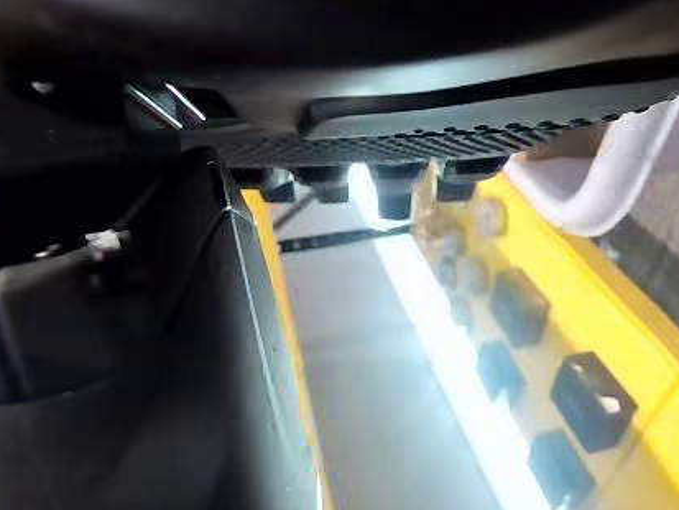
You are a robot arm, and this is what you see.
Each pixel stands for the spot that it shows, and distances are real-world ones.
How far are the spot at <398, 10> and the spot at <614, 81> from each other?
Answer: It's about 32 mm.
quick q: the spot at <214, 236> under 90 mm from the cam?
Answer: Yes
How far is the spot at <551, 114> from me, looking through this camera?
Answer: Somewhere near 75 mm.
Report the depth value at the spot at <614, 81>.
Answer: Depth: 66 mm.
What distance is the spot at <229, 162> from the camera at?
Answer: 89 mm or so.
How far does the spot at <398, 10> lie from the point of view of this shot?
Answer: 54 mm, roughly.
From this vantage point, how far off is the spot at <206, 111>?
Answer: 64 mm or so.
